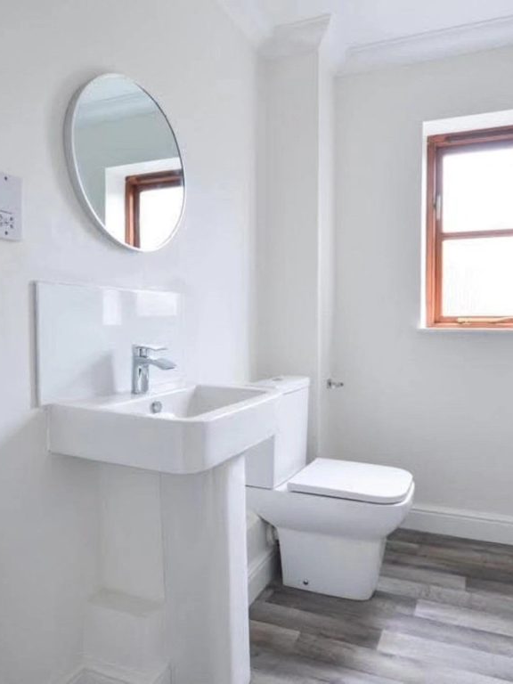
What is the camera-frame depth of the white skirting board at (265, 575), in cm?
216.4
